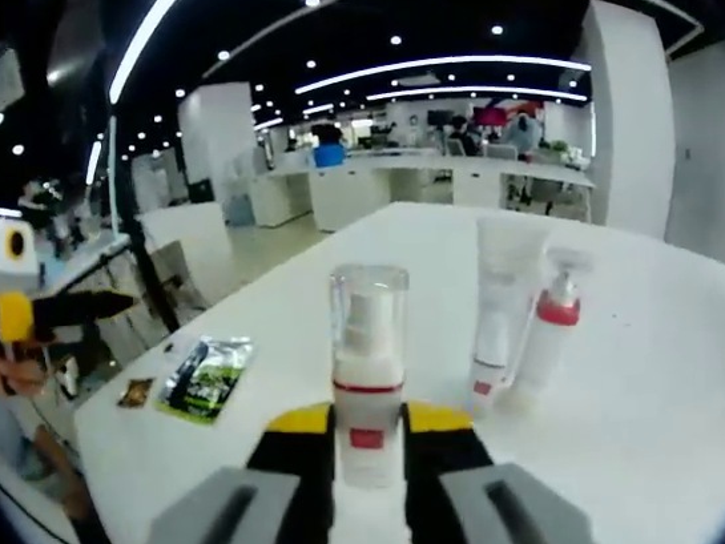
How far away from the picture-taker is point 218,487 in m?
0.048

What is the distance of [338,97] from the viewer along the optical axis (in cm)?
514.4

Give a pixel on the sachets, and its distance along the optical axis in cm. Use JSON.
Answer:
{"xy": [208, 377], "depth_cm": 31.6}

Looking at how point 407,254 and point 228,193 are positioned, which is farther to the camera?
point 228,193

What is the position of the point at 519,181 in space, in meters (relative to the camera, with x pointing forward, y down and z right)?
(2.688, -1.045, 1.775)

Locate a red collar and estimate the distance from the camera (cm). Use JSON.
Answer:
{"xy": [558, 311], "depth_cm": 17.0}

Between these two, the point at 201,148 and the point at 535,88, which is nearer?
the point at 201,148

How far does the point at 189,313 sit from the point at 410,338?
1856 millimetres

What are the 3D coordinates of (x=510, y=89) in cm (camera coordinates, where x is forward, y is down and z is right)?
(428.3, -385.1, 304.1)

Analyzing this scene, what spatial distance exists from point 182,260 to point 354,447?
6.343 ft

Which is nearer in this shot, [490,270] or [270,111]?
[490,270]

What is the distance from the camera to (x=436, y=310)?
0.405 m

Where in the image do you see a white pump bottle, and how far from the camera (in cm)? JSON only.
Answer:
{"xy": [369, 370], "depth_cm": 9.7}

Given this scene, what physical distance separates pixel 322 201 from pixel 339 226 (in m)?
0.331

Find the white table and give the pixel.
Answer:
(660,430)

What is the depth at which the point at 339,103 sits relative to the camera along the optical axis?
522.3cm

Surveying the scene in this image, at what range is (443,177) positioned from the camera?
520.4cm

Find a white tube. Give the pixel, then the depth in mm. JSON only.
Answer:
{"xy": [500, 303], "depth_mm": 193}

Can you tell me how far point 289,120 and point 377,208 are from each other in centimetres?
381.6

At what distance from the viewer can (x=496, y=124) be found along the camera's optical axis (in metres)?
3.759

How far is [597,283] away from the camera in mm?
394

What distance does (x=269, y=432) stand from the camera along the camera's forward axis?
0.081 m
